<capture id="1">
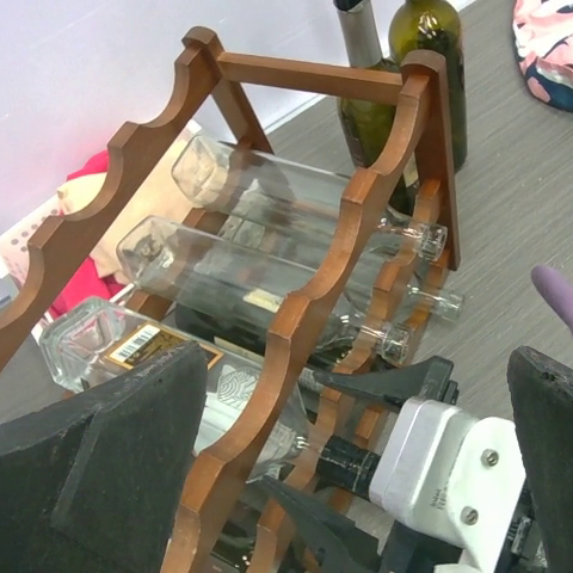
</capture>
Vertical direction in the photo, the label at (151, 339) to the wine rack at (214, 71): up.
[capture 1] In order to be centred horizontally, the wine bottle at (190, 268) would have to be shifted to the right.
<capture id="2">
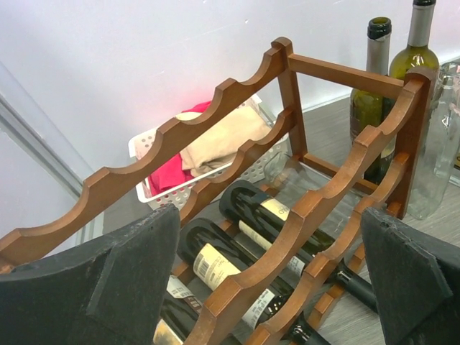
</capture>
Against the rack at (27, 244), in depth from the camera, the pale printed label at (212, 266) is farther.
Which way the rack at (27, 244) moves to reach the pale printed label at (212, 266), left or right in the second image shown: right.
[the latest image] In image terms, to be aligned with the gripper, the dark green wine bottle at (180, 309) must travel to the right.
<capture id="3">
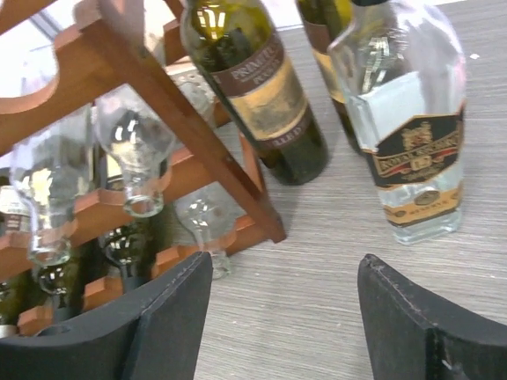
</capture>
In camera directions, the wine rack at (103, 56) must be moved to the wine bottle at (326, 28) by 0.132 m right, 0.051 m up and 0.073 m forward.
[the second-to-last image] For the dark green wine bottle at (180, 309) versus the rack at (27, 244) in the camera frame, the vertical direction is down.
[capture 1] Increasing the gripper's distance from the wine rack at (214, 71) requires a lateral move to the right.
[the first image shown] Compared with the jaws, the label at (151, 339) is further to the left in the image.
